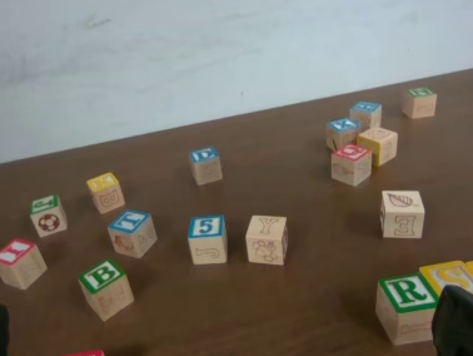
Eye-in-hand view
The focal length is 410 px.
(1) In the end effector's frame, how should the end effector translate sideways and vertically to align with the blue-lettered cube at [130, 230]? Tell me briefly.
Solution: It's 2.7 in left and 5.2 in down.
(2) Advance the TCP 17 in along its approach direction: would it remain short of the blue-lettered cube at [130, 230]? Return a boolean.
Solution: False
